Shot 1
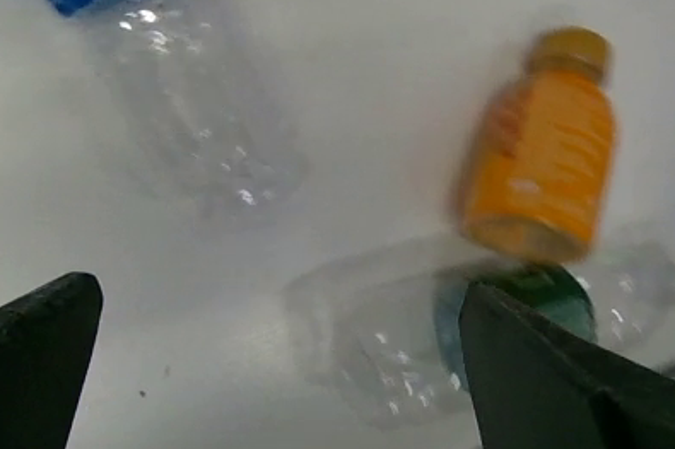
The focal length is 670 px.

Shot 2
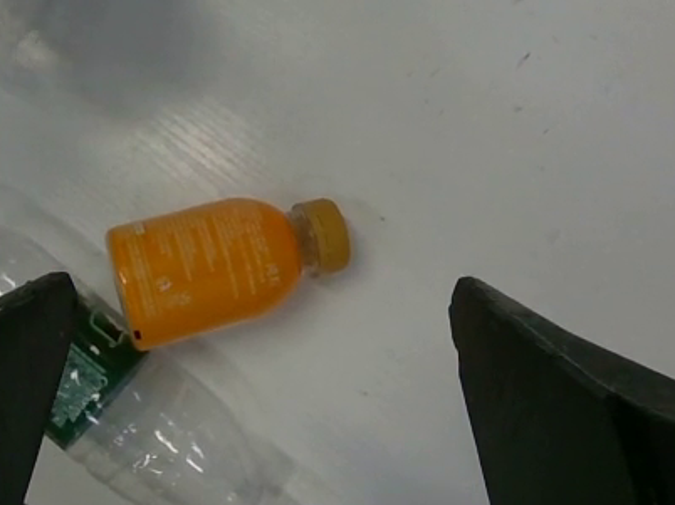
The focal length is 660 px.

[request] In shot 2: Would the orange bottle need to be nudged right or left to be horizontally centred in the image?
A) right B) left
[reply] A) right
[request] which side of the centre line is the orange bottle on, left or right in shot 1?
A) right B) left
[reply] A) right
